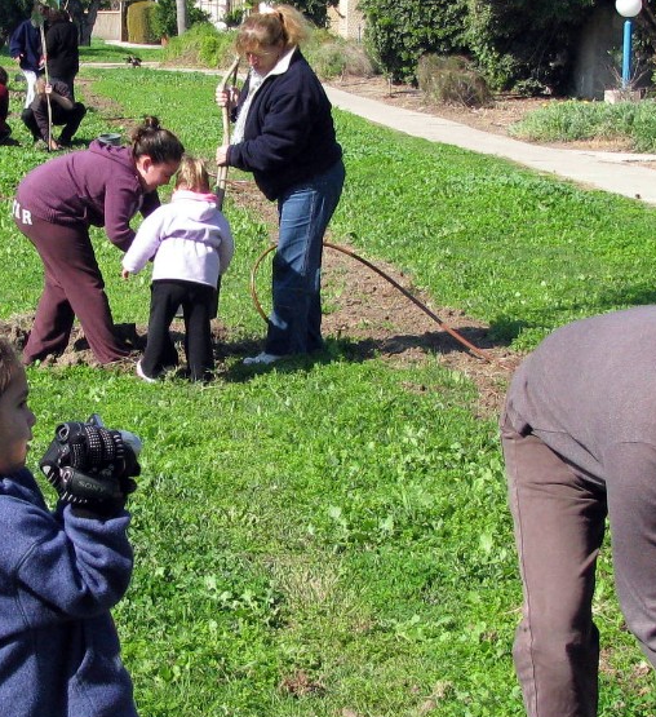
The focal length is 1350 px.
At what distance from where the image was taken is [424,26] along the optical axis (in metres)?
30.7

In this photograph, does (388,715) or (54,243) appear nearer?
(388,715)

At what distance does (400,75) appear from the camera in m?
32.3

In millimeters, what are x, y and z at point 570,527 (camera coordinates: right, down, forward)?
(618, 431, 3394)

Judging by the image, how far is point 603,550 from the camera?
5.58m

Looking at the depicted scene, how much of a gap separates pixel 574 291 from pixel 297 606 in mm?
5607

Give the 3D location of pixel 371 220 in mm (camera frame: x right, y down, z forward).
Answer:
(422, -1330, 13152)

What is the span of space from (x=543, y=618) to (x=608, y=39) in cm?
2498

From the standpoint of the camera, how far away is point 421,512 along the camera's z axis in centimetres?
596

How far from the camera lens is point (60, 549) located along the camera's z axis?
102 inches

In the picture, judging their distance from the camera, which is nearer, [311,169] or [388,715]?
[388,715]

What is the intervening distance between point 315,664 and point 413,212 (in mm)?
9181

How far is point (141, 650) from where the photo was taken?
4699 mm

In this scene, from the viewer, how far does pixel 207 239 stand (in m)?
7.62

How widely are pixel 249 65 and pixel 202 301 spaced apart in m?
1.48

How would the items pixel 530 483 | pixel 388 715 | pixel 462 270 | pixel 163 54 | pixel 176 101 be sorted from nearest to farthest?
1. pixel 530 483
2. pixel 388 715
3. pixel 462 270
4. pixel 176 101
5. pixel 163 54

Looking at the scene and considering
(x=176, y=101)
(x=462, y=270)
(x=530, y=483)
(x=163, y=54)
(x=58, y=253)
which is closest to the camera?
(x=530, y=483)

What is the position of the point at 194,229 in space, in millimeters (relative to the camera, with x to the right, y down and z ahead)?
(-739, -711, 7580)

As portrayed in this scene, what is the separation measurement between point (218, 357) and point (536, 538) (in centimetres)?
520

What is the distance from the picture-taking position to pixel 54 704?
2.72m

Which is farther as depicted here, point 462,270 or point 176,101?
point 176,101

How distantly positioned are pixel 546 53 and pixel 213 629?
80.1ft

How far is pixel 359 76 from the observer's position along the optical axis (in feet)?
113
